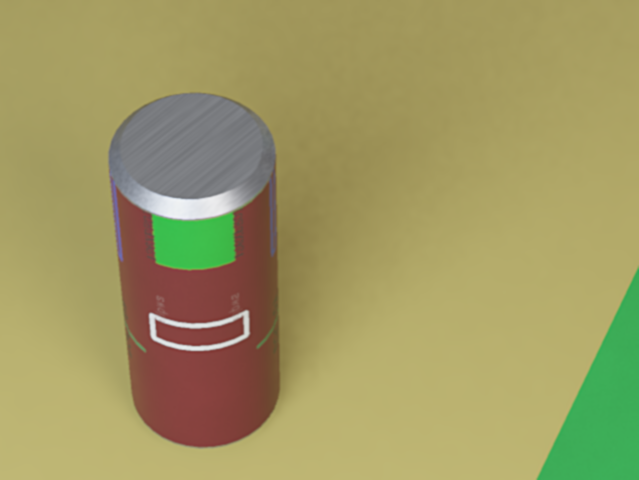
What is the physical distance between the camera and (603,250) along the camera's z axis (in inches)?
35.07

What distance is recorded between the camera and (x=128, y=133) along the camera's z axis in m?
0.748

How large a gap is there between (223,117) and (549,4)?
0.260 metres

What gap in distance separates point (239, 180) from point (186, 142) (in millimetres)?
23

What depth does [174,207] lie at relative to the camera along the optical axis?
73.1 centimetres

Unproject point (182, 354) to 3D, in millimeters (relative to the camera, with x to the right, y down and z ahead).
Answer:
(-46, 38, 786)

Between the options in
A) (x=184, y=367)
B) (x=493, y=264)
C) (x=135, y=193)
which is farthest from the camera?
(x=493, y=264)

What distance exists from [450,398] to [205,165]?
15.8cm

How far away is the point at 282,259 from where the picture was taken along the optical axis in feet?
2.912

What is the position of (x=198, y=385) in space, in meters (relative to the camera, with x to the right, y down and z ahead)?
(-0.041, 0.049, 0.799)

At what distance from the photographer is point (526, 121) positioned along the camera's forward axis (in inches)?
36.70

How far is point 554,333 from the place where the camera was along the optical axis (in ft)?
2.841

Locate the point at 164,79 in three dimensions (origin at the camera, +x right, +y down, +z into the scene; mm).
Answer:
(-62, -64, 946)

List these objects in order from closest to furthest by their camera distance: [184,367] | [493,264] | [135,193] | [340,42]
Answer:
1. [135,193]
2. [184,367]
3. [493,264]
4. [340,42]

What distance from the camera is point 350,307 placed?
873mm

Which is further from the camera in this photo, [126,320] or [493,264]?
[493,264]

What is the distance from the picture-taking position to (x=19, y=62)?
95.2cm

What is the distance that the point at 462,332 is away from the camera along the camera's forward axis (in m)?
0.866

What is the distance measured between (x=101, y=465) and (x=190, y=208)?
0.450 feet

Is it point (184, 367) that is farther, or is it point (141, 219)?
point (184, 367)

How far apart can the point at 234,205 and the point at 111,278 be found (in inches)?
6.25

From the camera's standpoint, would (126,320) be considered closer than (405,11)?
Yes
